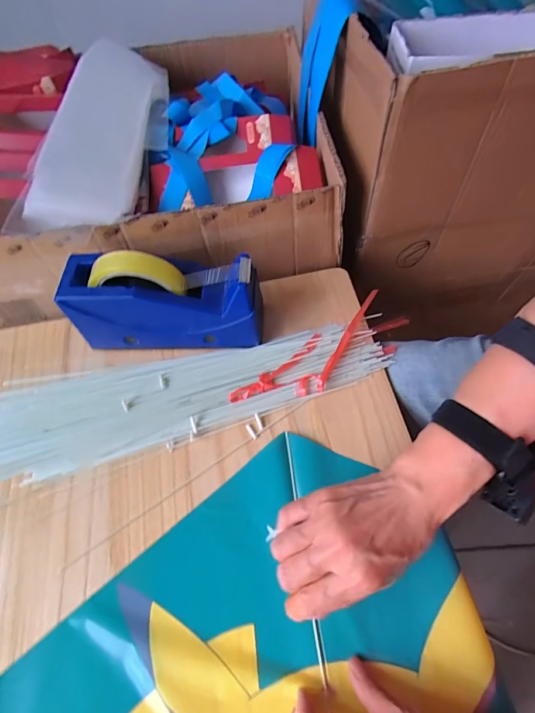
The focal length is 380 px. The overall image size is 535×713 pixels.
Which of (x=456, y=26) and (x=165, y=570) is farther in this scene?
(x=456, y=26)

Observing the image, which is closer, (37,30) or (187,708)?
(187,708)

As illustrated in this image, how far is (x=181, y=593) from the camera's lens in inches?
12.98

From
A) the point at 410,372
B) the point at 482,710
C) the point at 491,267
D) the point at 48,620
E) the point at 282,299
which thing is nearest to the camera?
the point at 482,710

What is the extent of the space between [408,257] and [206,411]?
14.49 inches

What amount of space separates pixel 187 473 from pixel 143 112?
1.457ft

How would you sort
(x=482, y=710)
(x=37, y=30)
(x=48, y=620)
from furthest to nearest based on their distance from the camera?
(x=37, y=30) > (x=48, y=620) > (x=482, y=710)

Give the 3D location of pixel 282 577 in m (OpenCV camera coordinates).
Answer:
(0.010, 0.151, 0.260)

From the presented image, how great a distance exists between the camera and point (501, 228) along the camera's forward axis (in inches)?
20.87

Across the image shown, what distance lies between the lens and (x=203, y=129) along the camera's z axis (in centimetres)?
48.5

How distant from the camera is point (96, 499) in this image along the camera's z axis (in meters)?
0.373

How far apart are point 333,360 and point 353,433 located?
0.081 meters

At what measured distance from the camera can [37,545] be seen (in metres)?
0.359

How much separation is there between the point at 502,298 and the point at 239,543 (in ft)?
2.039

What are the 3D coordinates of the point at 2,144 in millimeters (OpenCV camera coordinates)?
(-327, -262, 471)

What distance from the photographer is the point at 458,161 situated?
43.3 cm

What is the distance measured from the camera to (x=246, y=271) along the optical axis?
376mm

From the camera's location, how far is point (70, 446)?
0.396 m

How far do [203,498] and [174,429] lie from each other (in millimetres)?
76

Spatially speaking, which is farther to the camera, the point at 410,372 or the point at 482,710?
the point at 410,372

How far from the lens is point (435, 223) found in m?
0.509

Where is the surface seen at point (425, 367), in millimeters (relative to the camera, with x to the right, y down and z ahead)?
(169, 12, 407)

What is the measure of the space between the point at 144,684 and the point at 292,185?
20.03 inches
